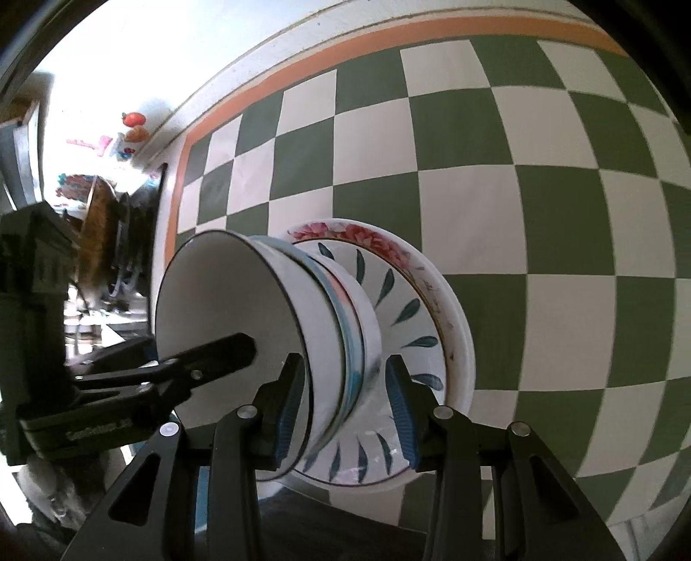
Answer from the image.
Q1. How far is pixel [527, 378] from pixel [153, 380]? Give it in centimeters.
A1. 21.9 centimeters.

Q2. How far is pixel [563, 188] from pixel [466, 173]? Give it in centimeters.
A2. 7.1 centimeters.

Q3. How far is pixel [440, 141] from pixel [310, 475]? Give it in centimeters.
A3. 27.1 centimeters.

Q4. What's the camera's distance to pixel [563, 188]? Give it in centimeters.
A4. 12.5 centimeters.

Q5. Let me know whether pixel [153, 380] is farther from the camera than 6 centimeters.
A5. Yes.

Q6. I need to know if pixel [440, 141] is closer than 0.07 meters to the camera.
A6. No.

